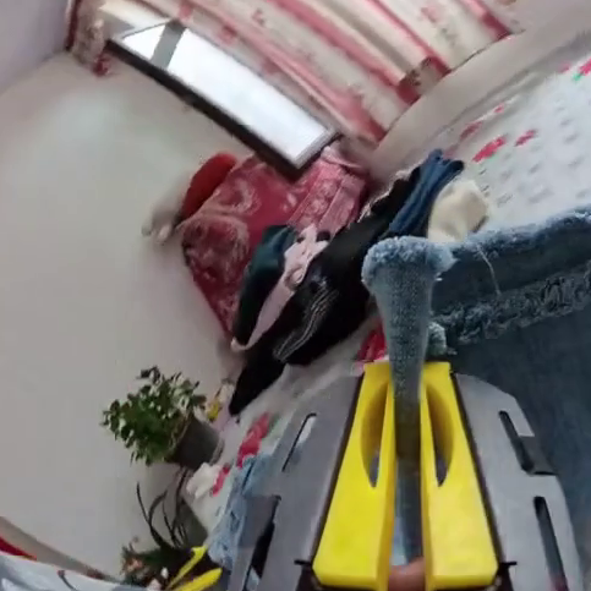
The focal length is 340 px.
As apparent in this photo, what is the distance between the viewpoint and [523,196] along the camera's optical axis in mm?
588

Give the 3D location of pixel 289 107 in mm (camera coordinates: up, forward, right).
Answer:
(1064, 1869, -84)

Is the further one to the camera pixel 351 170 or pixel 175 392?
pixel 351 170

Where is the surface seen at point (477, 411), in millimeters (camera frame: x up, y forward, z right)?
(-30, 79, 48)

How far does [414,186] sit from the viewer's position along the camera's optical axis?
68.6 centimetres

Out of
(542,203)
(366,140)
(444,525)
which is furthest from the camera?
(366,140)

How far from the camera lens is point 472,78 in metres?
1.234

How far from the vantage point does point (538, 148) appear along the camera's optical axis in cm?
66.3

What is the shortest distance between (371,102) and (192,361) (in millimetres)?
1484

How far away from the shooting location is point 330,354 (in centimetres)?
88.2

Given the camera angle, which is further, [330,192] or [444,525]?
[330,192]

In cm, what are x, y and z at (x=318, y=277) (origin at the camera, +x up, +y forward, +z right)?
(4.3, 81.6, 5.3)

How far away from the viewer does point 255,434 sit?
99.6cm

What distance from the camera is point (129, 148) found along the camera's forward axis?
185.1cm

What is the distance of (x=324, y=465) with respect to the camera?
7.5cm

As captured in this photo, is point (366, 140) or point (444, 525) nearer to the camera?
point (444, 525)

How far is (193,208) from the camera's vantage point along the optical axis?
1.680 meters

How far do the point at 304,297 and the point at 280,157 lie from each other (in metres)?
1.095

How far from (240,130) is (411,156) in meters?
0.842

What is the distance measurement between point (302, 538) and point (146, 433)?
129.4 cm

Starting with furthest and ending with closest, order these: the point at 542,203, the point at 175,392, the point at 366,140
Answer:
the point at 366,140
the point at 175,392
the point at 542,203

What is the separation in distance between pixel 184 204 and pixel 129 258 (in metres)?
0.378

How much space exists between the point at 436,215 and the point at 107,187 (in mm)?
1771
